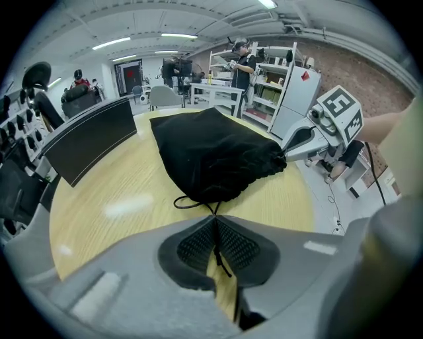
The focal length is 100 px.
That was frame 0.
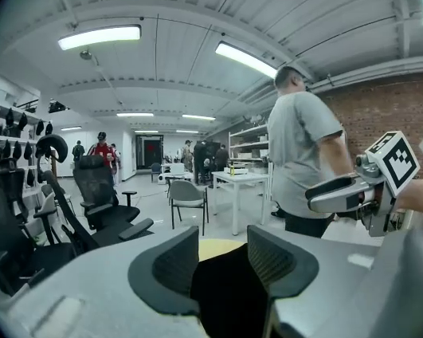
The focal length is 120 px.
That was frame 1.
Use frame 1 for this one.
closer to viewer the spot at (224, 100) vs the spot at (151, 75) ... The spot at (151, 75).
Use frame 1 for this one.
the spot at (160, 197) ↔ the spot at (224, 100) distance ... 345.7 cm.
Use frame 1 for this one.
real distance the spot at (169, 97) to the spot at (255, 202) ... 376.0 cm.
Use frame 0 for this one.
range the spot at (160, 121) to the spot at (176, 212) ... 26.0 cm.
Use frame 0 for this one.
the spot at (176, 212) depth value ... 11.0 cm.
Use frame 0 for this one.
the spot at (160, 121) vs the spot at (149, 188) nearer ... The spot at (149, 188).
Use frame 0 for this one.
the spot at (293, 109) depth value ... 146.4 cm.
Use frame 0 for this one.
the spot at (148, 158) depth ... 16.6 cm.
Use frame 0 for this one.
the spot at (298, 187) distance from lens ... 15.2 cm.
